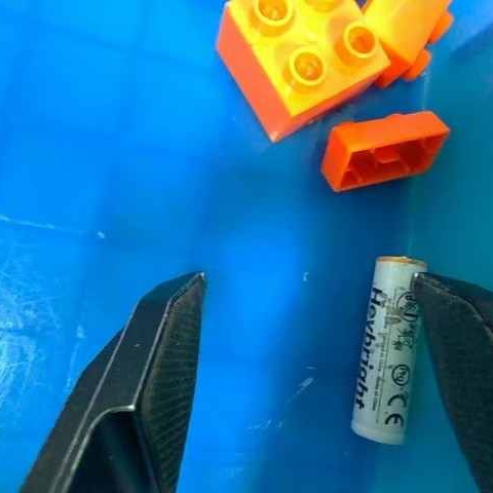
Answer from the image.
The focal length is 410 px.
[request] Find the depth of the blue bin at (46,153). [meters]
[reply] 0.114 meters
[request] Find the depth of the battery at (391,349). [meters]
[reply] 0.112 meters
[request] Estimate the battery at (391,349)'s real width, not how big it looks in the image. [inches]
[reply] 0.5 inches
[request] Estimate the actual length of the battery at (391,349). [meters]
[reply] 0.052 meters
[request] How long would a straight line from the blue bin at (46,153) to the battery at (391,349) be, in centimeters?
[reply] 11.2 centimeters
